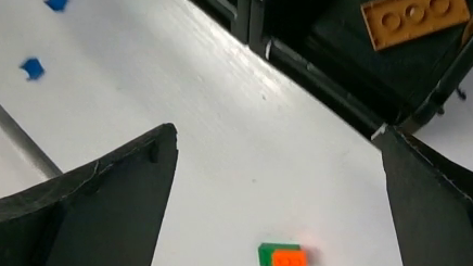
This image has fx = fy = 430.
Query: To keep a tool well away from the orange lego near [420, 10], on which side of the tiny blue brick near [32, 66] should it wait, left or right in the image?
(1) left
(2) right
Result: 1
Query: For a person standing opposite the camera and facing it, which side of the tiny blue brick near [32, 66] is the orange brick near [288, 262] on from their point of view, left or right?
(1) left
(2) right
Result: 1
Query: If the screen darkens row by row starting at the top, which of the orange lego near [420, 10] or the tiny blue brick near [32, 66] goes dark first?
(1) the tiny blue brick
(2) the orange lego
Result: 2
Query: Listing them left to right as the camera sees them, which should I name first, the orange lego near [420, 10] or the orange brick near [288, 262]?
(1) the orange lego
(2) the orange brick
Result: 2
